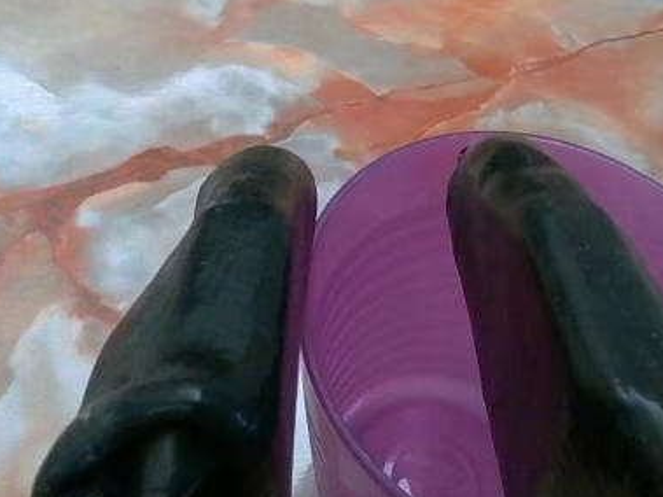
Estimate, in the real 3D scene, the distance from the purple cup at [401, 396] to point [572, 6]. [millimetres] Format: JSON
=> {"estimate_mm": 229}
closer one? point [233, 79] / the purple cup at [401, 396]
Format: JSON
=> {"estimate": "purple cup at [401, 396]"}
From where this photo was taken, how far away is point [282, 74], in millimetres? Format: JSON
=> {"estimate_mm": 270}
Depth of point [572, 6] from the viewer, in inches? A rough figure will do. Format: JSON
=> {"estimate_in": 13}
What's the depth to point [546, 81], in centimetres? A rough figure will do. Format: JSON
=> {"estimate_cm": 29}
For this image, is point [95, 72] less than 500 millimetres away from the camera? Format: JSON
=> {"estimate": true}
